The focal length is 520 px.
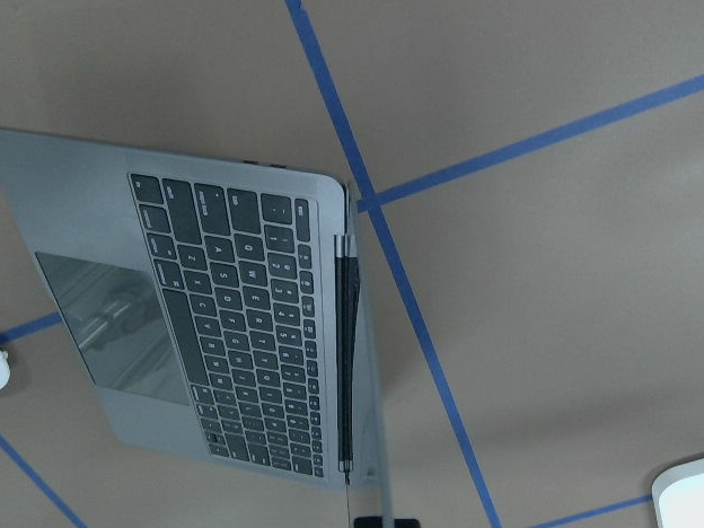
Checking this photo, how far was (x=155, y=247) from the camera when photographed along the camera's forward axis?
0.37m

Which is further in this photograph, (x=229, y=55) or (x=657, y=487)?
(x=657, y=487)

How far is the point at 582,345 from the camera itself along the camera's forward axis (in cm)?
43.7

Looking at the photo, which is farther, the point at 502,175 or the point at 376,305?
the point at 376,305

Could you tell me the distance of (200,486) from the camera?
511mm

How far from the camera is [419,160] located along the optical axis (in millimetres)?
365

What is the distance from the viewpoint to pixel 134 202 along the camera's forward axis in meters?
0.36

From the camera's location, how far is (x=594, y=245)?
0.40 meters

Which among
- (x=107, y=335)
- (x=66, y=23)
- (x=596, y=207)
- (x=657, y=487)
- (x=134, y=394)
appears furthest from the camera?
(x=657, y=487)

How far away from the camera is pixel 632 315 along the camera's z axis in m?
0.42

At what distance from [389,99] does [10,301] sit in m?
0.34

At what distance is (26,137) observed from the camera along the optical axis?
356 millimetres

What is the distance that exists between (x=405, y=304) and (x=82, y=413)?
0.31m

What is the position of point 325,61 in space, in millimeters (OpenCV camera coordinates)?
(-17, -130, 336)

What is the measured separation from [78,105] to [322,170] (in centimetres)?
16.7

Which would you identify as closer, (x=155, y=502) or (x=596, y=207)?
(x=596, y=207)

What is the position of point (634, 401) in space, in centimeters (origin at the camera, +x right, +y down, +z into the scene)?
(25.1, 12.2, 46.5)

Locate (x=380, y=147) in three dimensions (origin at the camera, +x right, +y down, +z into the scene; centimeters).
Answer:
(2.0, -8.0, 36.1)

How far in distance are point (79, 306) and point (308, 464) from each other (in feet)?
0.80

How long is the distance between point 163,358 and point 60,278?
10.0cm

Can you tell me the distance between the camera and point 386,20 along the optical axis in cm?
32.5

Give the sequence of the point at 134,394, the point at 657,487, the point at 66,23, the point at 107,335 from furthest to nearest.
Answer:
the point at 657,487
the point at 134,394
the point at 107,335
the point at 66,23

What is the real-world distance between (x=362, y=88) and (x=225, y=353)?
22.6cm
